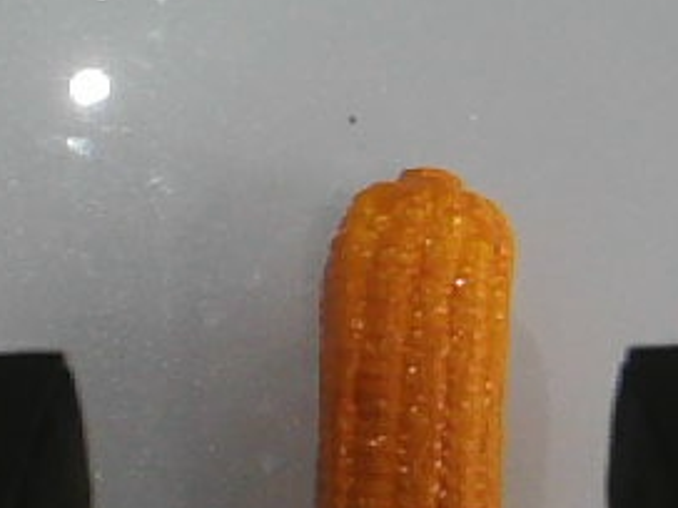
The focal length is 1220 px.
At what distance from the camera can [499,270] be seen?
0.29 meters

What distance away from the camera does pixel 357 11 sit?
366 mm

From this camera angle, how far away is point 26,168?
13.57 inches

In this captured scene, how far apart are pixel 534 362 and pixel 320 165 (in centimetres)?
8.0

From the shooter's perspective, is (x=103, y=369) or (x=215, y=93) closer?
(x=103, y=369)

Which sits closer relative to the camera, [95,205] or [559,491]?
[559,491]

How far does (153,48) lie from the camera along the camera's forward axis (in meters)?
0.36

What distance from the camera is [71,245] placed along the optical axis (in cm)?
33.6

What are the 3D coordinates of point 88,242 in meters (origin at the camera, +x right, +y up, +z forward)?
(-0.068, 0.003, 0.336)

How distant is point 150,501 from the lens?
31.1 centimetres

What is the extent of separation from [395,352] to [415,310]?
1.1 cm

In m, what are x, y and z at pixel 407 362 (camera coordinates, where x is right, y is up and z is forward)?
(0.015, -0.024, 0.277)

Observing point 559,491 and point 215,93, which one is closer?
point 559,491

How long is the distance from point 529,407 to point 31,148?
0.507ft

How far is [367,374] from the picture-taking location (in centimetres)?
27.8

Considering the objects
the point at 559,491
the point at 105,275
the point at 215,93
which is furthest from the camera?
the point at 215,93

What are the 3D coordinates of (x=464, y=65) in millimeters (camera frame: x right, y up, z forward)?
(37, 55, 359)

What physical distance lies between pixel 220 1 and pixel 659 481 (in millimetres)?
286

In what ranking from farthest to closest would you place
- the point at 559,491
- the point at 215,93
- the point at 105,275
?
the point at 215,93 → the point at 105,275 → the point at 559,491

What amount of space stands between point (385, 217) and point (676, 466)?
0.642 feet

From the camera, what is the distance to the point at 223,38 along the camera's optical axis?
362mm

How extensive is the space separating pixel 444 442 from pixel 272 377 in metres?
0.06

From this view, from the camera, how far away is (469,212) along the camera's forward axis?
296 mm
